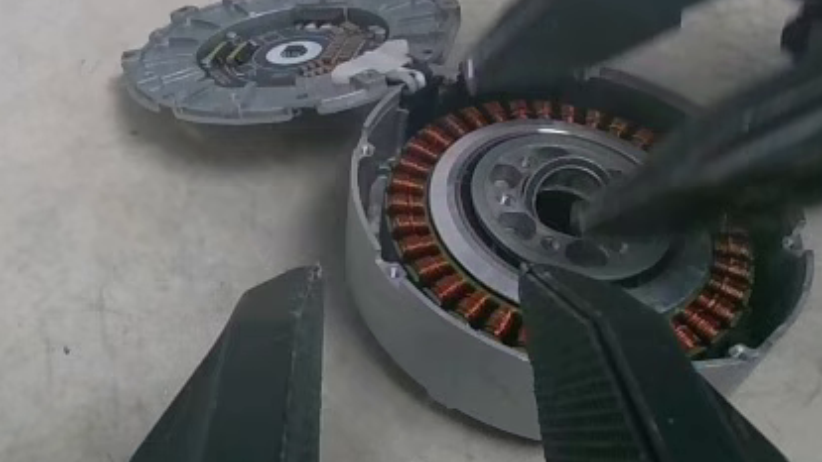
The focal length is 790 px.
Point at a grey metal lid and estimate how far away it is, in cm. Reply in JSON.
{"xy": [253, 58], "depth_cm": 17.3}
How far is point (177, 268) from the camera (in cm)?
14.3
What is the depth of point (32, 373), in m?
0.13
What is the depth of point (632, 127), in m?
0.15
